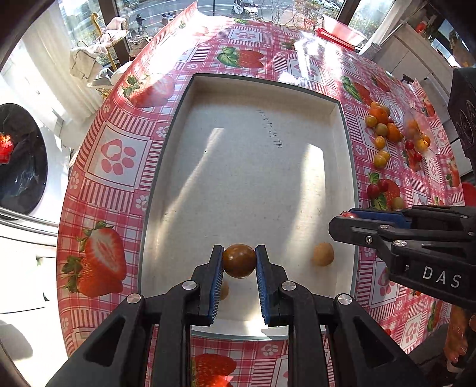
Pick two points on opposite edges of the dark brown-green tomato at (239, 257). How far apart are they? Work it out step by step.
Physical span ~ 2.3 cm
Edges: (239, 243), (239, 278)
Span in the image = 278 - 243 = 35 px
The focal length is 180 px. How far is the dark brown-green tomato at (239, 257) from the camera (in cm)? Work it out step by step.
Distance from the camera = focal length * physical span / span in the image = 180 * 2.3 / 35 = 11.8 cm
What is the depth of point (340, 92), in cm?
26.9
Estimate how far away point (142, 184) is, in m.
0.189
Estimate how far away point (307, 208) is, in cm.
19.8
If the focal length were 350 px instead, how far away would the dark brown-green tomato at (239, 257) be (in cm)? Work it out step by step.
Distance from the camera = focal length * physical span / span in the image = 350 * 2.3 / 35 = 23.0 cm
